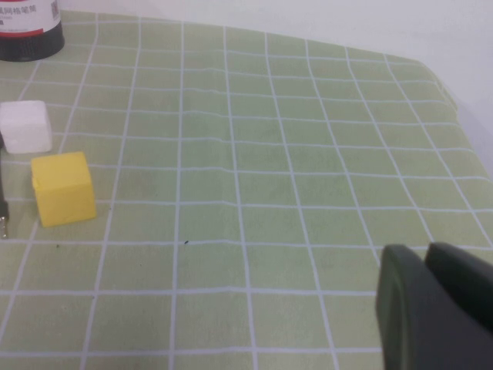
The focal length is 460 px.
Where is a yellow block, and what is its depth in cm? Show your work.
Pixel: (64, 187)
Opposite edges: (57, 154), (69, 223)
Apparent size = √((69 − 57)² + (223 − 154)²) = 70 px
Real size ≈ 4.9 cm
Distance from the camera = focal length × real size / apparent size = 460 × 4.9 / 70 = 32.2 cm
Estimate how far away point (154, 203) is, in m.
0.356
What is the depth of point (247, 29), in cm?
59.0
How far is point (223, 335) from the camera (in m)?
0.282
